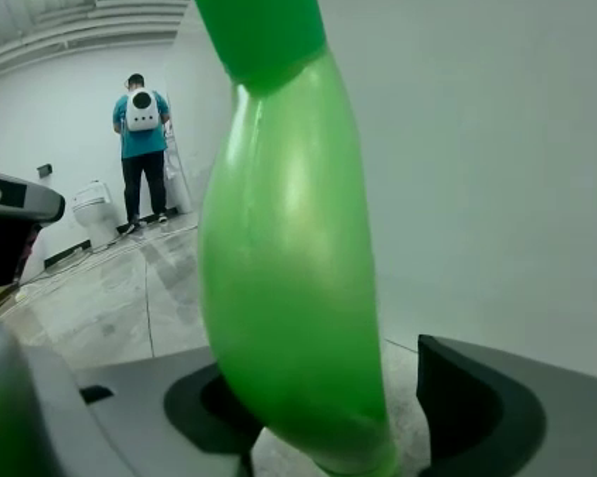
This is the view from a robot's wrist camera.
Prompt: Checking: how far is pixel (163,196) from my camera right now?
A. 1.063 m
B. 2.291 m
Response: B. 2.291 m

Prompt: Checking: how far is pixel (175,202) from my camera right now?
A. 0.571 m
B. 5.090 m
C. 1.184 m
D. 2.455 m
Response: D. 2.455 m

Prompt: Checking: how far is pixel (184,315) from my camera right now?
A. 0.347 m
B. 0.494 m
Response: A. 0.347 m

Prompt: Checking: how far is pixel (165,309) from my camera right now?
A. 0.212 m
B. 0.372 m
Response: B. 0.372 m

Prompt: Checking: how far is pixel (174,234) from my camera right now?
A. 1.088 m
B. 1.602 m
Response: A. 1.088 m

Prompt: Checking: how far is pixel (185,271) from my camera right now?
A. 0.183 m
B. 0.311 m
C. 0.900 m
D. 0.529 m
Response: D. 0.529 m

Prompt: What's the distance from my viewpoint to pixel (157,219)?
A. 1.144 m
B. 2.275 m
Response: B. 2.275 m

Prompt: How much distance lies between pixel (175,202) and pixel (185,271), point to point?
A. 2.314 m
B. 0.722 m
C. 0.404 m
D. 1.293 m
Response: A. 2.314 m

